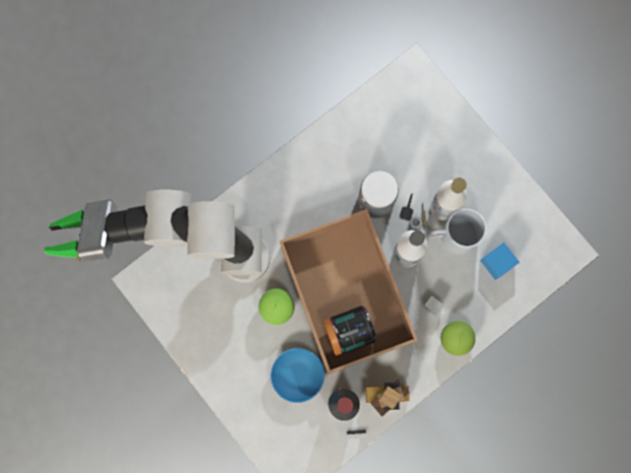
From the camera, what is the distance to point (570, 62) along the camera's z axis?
9.814ft

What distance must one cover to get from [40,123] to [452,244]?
1.61 meters

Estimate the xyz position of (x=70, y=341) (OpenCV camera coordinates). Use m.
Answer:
(-0.768, 0.329, 2.853)

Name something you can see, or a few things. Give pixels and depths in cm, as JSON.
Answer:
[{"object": "cube", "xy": [389, 397], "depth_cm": 183.6}, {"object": "bottle", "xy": [409, 248], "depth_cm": 183.8}]

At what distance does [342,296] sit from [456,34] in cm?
135.2

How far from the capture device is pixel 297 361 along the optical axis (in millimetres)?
1972

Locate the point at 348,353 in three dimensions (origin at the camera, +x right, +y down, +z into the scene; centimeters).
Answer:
(7.2, 25.3, 197.5)

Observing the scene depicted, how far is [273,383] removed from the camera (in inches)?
76.37

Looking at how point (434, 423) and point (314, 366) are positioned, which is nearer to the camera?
point (314, 366)

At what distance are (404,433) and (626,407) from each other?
691mm

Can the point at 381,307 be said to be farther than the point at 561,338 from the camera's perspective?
No

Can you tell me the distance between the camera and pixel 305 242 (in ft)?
6.61

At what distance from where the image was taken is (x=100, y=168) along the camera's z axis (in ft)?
9.65

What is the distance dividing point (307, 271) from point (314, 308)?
84 millimetres

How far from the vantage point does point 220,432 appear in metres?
2.81

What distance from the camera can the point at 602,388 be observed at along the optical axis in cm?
282.3

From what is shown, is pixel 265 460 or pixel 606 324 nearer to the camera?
pixel 265 460

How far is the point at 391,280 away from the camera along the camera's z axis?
1.93m
